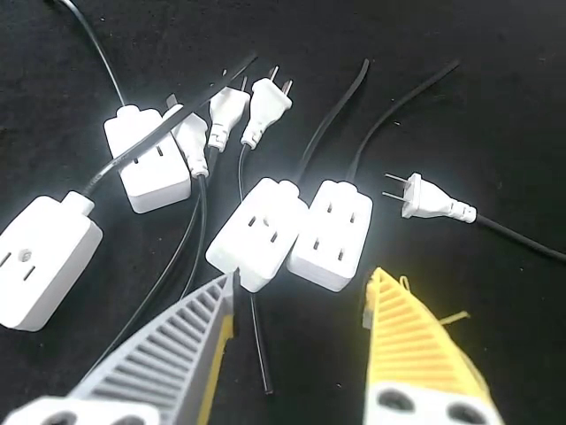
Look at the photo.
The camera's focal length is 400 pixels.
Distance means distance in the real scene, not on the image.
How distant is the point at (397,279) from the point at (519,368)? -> about 6.8 cm
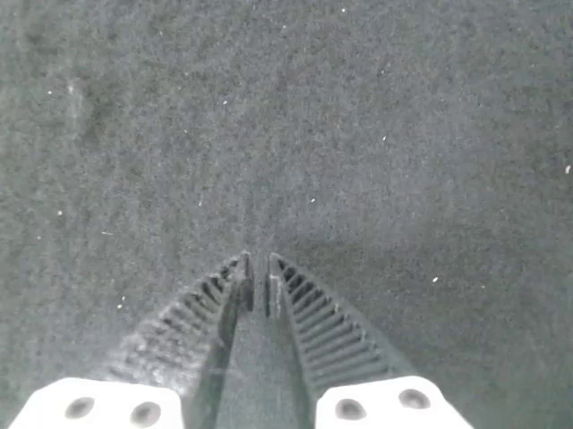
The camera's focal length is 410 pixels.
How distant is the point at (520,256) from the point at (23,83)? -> about 18.3 cm
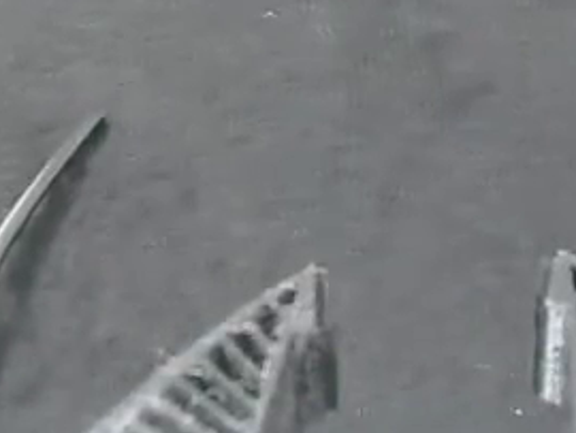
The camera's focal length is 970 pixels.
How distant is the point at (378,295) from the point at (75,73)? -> about 10.0 cm
